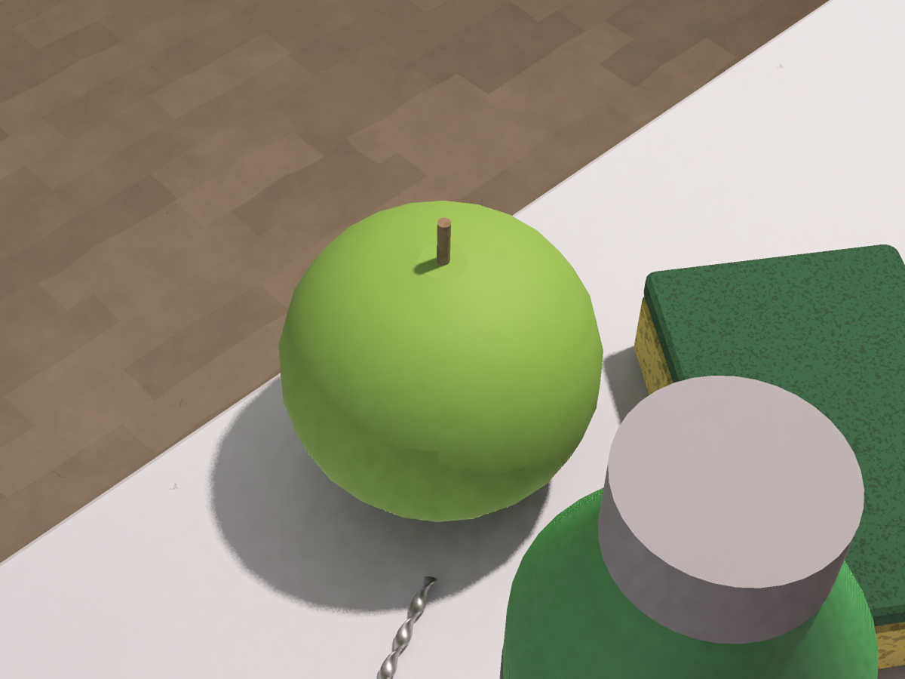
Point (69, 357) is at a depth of 1509 millimetres.
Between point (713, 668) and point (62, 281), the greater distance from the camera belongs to point (62, 281).
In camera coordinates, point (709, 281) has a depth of 329 millimetres.
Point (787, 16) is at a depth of 1861 millimetres.
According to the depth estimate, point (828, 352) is 317 millimetres from the camera.
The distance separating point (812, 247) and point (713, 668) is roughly 202 millimetres.
